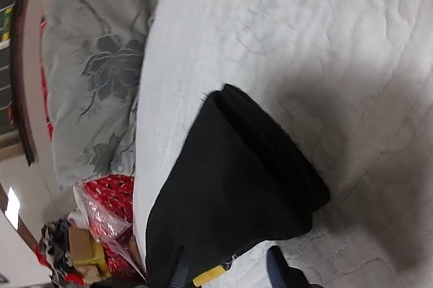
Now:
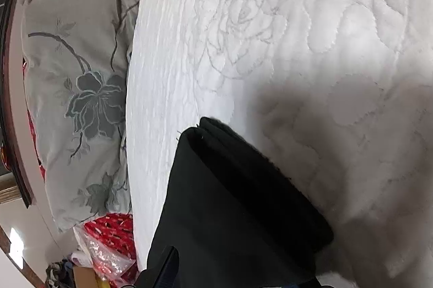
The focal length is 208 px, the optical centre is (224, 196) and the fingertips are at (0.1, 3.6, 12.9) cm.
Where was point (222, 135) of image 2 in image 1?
[242, 100]
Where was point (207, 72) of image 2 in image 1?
[233, 45]
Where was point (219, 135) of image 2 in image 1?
[239, 100]
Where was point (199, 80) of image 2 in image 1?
[224, 51]
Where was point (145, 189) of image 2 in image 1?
[154, 150]
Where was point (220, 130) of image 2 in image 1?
[240, 96]
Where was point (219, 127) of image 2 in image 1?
[240, 93]
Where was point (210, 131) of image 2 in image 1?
[232, 96]
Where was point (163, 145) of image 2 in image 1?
[178, 108]
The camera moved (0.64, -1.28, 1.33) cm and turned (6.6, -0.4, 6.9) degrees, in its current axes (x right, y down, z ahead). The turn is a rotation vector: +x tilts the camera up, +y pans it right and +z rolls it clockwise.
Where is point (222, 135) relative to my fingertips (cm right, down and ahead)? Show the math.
In image 1: (242, 100)
Lens distortion: small
Corrected for the turn = (242, 100) rotated by (-6.6, 0.4, -6.9) degrees = (233, 126)
Shift in x = 233 - 222 = 11 px
Pixels from centre = 233 - 224 = 9 px
Depth = (focal length · move right - pixels from centre · move ahead) / shift = (208 · 0.64 - 9 · 1.33) / 11 = (133.12 - 11.97) / 11 = 121.15 / 11 = 11.0 cm
Right of the camera = (x - centre x) · depth / focal length = (222 - 224) · 11.0 / 208 = -0.1 cm
Down from the camera = (y - centre y) · depth / focal length = (135 - 196) · 11.0 / 208 = -3.2 cm
From the fingertips = (right, down, depth) - fingertips = (-0.1, -3.2, 11.0) - (0.1, 3.6, 12.9) = (-0.2, -6.8, -1.9) cm
Would the fingertips close on that exact spot? no
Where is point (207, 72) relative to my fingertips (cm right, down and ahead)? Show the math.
In image 1: (233, 45)
Lens distortion: too large to triangulate
Estimated depth ≈ 12.3 cm
Right of the camera ≈ -1.2 cm
Down from the camera ≈ -8.5 cm
From the fingertips = (right, down, depth) - fingertips = (-1.2, -8.5, 12.3) - (0.1, 3.6, 12.9) = (-1.3, -12.1, -0.6) cm
Would the fingertips close on that exact spot? no
